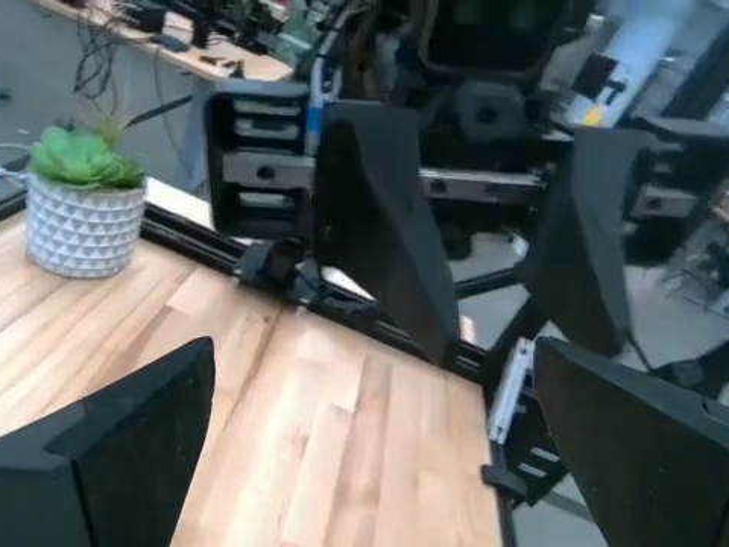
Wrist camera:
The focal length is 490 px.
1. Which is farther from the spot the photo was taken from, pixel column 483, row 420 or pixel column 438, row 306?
Pixel column 483, row 420.
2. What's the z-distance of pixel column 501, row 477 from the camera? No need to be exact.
62 centimetres.
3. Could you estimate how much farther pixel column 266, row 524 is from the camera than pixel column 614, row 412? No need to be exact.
37 centimetres.
